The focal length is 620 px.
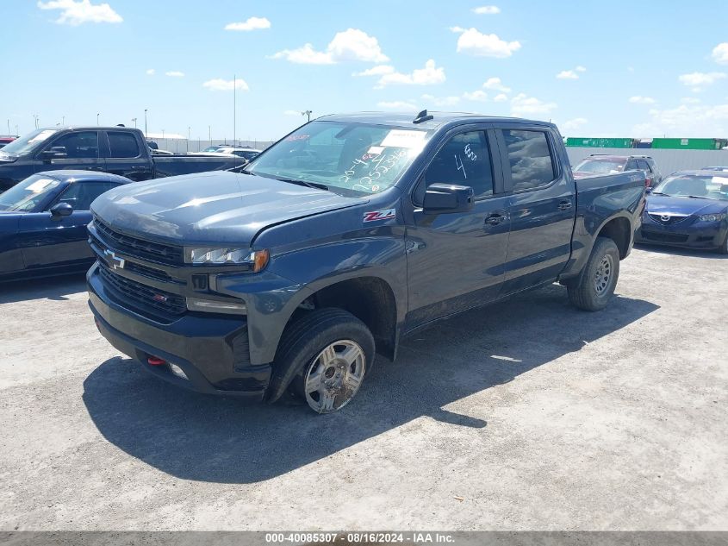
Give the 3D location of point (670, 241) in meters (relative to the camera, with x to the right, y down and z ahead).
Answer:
(5.52, -0.56, 11.22)

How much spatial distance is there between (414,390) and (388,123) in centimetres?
215

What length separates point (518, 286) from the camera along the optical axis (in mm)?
5766

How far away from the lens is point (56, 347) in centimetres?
536

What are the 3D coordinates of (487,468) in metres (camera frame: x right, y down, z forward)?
(0.73, 1.16, 3.70)

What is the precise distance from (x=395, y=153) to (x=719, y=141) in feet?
130

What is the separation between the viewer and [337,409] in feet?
14.2

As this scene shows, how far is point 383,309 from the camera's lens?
4.47 m

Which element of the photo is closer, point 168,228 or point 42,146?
point 168,228

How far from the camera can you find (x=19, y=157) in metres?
10.4

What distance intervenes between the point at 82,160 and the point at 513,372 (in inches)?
352

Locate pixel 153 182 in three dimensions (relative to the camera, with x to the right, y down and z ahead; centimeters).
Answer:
(-156, -67, 462)

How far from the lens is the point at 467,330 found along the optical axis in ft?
20.5

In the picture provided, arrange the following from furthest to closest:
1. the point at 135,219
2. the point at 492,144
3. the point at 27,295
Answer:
the point at 27,295
the point at 492,144
the point at 135,219

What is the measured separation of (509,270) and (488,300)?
326 mm

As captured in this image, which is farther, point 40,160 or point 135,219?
point 40,160

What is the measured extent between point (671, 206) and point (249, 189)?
9.65 metres

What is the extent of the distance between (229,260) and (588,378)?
3.25m

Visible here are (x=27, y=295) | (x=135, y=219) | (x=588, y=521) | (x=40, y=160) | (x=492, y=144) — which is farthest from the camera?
(x=40, y=160)

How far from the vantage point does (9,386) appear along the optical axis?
4527mm

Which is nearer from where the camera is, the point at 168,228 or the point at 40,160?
the point at 168,228

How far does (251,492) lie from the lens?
3.35 m

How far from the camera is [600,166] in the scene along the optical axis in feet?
54.0
